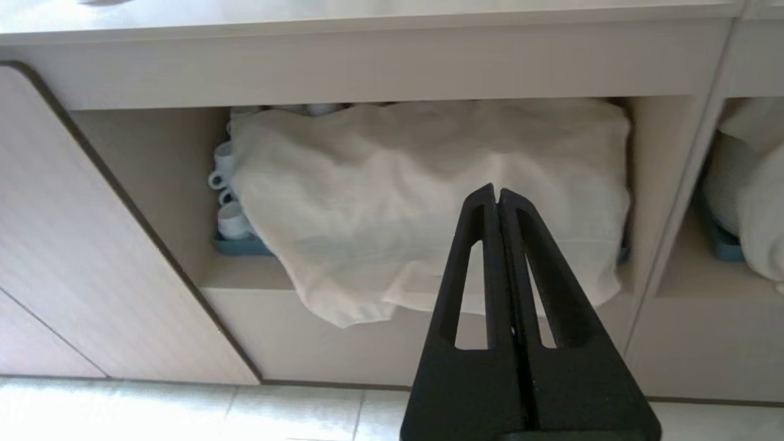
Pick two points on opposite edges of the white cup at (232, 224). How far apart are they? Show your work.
Real size ≈ 7.3 cm
Opposite edges: (223, 205), (240, 239)
Size in pixels = sqrt((240 - 223)^2 + (239 - 205)^2) = 38 px
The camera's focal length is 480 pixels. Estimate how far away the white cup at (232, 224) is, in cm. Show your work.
Depth = focal length * real size / size in pixels = 480 * 7.3 / 38 = 92.2 cm
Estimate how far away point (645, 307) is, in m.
0.836
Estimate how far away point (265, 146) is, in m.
0.876
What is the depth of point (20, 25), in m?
0.575
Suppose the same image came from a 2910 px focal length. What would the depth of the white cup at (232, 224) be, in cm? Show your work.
Depth = focal length * real size / size in pixels = 2910 * 7.3 / 38 = 559.0 cm
